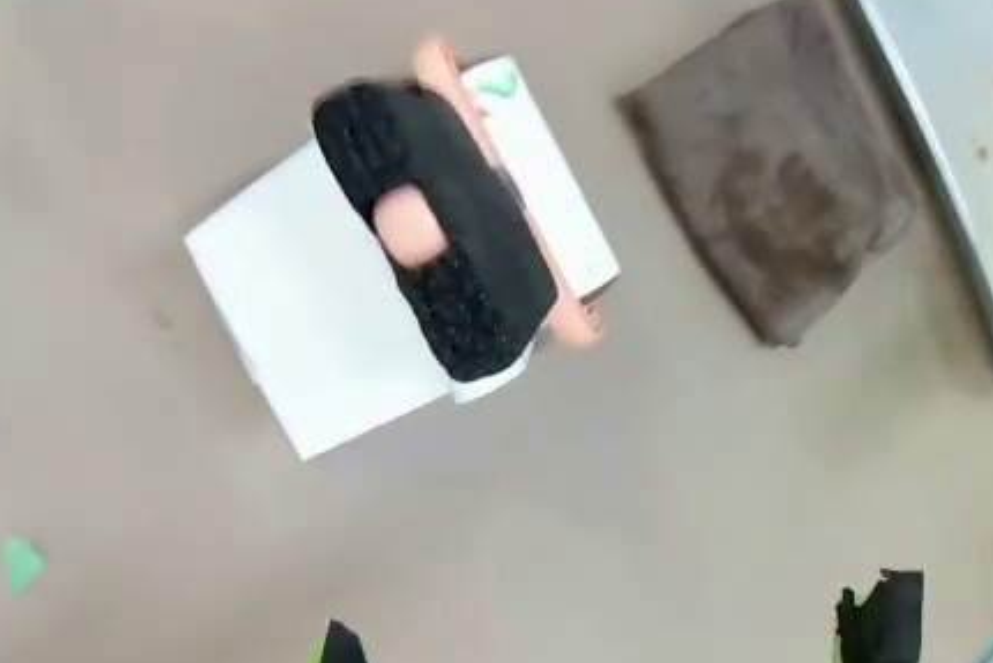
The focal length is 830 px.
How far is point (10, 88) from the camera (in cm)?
25.6
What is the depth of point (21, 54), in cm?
25.8
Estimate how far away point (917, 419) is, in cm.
51.7
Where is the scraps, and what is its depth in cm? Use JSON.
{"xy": [21, 564], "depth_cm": 25.8}
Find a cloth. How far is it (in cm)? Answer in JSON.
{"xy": [779, 160], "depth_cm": 44.2}
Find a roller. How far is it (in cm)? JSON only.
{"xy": [407, 227], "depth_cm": 19.3}
